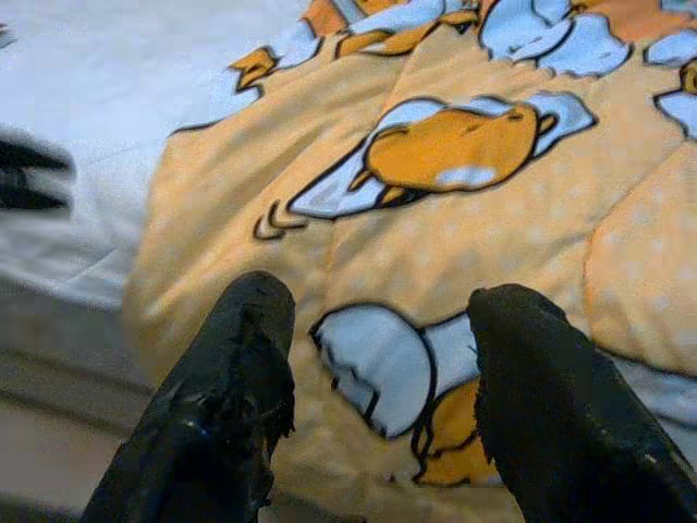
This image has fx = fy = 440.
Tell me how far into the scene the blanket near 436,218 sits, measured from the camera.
~0.30m
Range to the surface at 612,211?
~0.29m
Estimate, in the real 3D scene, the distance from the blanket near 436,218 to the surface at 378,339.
~0.09m
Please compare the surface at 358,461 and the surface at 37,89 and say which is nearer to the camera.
The surface at 358,461
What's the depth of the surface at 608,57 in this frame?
~0.41m
